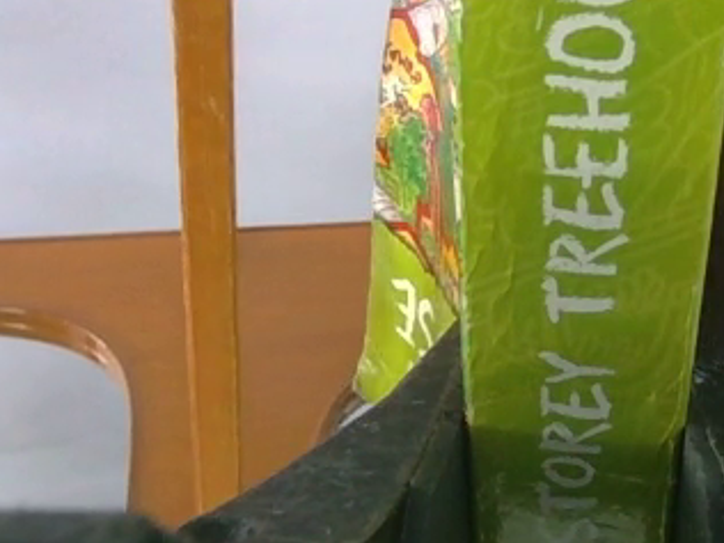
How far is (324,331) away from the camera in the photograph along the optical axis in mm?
312

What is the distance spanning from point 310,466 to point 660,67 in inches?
1.86

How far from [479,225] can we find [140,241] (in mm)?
272

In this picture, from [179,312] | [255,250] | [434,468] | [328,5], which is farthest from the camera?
[328,5]

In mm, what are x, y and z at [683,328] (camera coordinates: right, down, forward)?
(31, 6, 92)

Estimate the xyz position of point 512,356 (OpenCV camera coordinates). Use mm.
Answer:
(15, 8, 97)

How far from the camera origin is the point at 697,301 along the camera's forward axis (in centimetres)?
9.1

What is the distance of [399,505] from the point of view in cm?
8.1

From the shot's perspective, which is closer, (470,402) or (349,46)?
(470,402)

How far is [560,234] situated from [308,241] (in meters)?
0.265

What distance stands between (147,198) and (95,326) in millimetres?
351

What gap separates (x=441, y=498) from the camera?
0.089 metres

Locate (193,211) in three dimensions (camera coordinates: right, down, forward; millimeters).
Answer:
(-28, -11, 185)

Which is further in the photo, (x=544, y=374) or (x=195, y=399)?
(x=195, y=399)

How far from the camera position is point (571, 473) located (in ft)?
0.339

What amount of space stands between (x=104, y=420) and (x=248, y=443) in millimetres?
486

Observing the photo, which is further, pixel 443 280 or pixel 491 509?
pixel 443 280

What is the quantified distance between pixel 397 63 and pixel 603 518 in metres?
0.137

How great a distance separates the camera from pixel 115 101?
61.8cm

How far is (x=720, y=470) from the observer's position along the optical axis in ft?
0.276

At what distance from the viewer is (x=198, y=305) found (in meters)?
0.196

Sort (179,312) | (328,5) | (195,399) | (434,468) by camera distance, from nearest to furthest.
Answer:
(434,468)
(195,399)
(179,312)
(328,5)

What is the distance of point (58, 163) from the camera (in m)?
0.634
